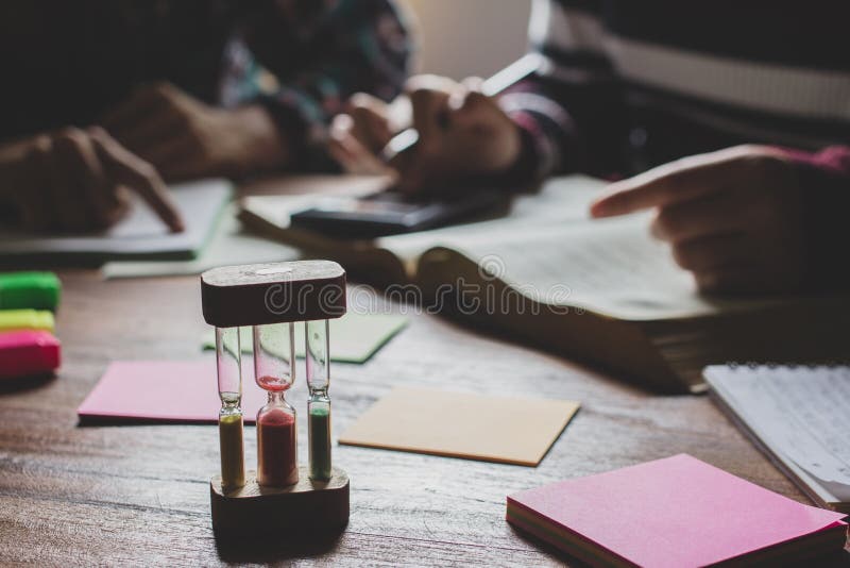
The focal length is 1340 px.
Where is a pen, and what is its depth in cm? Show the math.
Pixel: (487, 89)
Edge pixels: (380, 153), (542, 57)
Span in the image = √((542 - 380)² + (153 - 57)²) = 188 px
Physical span ≈ 13.4 cm
Depth = focal length × physical span / span in the image = 1340 × 13.4 / 188 = 95.5 cm
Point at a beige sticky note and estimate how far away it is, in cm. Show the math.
Pixel: (462, 426)
Edge pixels: (354, 423), (564, 426)
Span in the image = √((564 - 354)² + (426 - 423)²) = 210 px
Physical span ≈ 7.7 cm
Depth = focal length × physical span / span in the image = 1340 × 7.7 / 210 = 49.1 cm
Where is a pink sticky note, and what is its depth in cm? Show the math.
Pixel: (164, 394)
Edge pixels: (77, 408), (264, 391)
Span in the image = √((264 - 77)² + (408 - 391)²) = 188 px
Physical span ≈ 7.2 cm
Depth = focal length × physical span / span in the image = 1340 × 7.2 / 188 = 51.3 cm
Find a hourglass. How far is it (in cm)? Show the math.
Pixel: (275, 378)
Edge pixels: (273, 263), (279, 527)
Span in the image = √((279 - 273)² + (527 - 263)²) = 264 px
Physical span ≈ 8.3 cm
Depth = focal length × physical span / span in the image = 1340 × 8.3 / 264 = 42.1 cm
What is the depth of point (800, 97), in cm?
75.2
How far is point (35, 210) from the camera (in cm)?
74.9
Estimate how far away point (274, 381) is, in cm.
42.4
